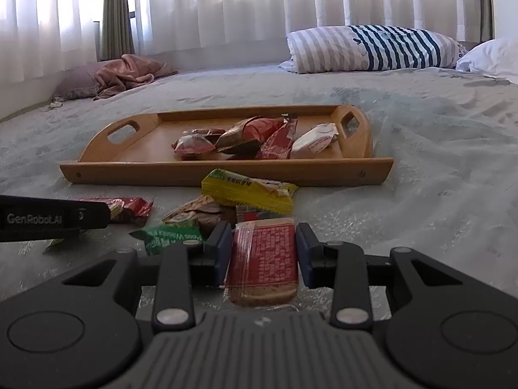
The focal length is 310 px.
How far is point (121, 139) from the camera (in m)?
0.47
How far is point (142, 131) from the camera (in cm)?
47.7
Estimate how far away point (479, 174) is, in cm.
27.1
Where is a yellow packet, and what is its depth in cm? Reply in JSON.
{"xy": [229, 187], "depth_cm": 22.6}
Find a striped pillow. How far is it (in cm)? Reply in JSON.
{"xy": [355, 48], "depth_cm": 124.2}
